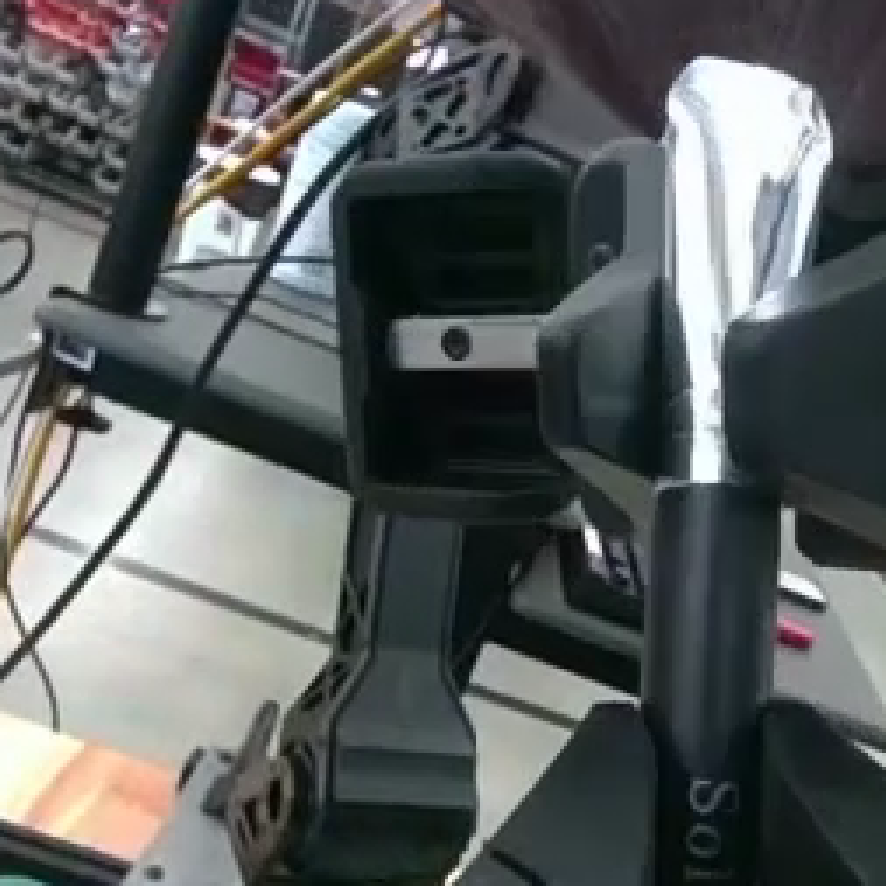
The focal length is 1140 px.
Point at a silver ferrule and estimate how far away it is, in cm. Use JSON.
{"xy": [747, 124], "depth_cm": 10.5}
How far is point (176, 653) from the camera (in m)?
2.44
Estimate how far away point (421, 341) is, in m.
0.20
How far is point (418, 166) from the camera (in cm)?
19.2
